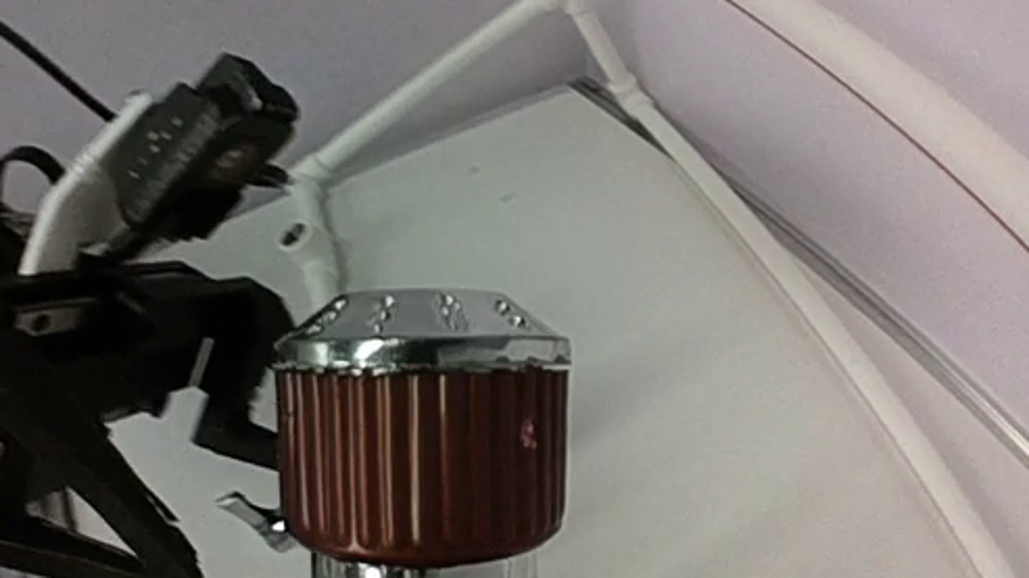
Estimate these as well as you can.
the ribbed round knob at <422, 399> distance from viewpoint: 7.7 cm
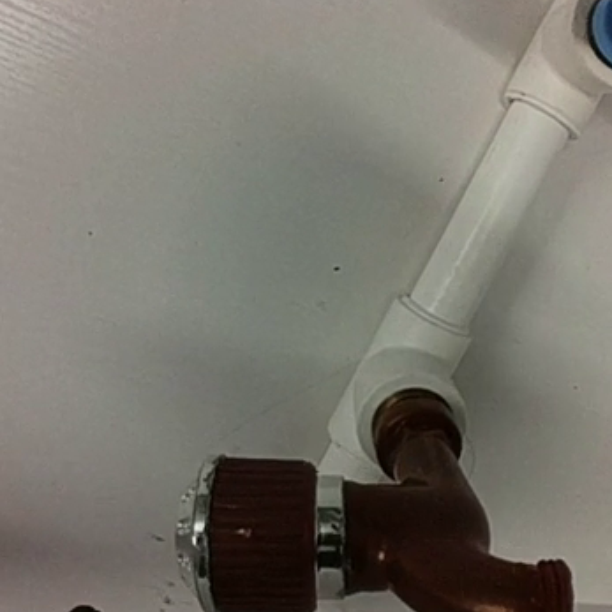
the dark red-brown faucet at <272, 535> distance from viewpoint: 12.1 cm
